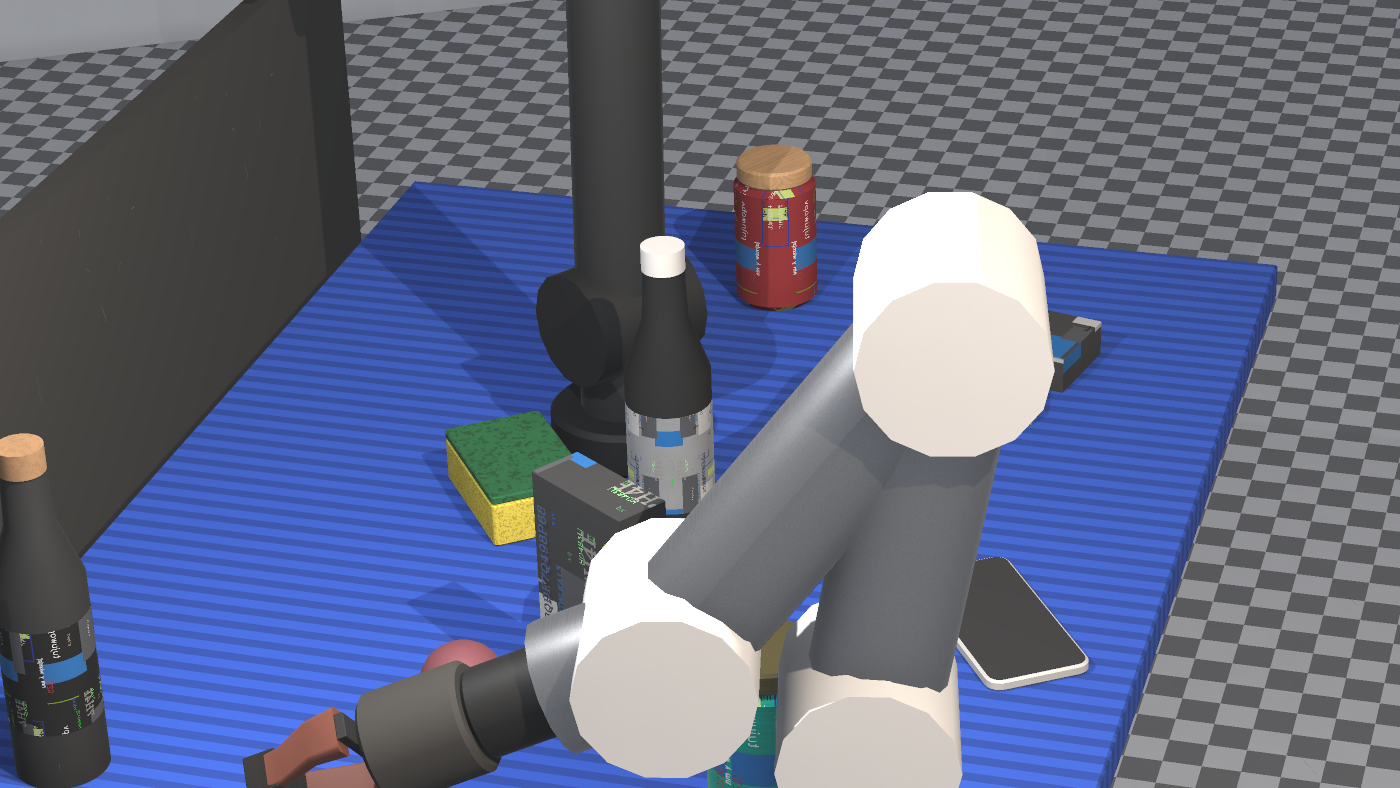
Input: In this picture, how far from the camera is the bottle seen at (46, 632)?
A. 1.00 m B. 0.48 m C. 4.40 m D. 2.10 m
Output: D. 2.10 m
Input: Looking from the camera, how much further away is the jar seen at (775, 227) than the spot at pixel (39, 697)?
A. 0.27 m B. 0.56 m
Output: B. 0.56 m
Input: Find out if the phone seen at (1013, 631) is farther than 3 m from the camera
A. No B. Yes
Output: A. No
Input: How far is the jar seen at (775, 227) from the spot at pixel (138, 47)?
A. 5.01 m B. 3.29 m
Output: B. 3.29 m
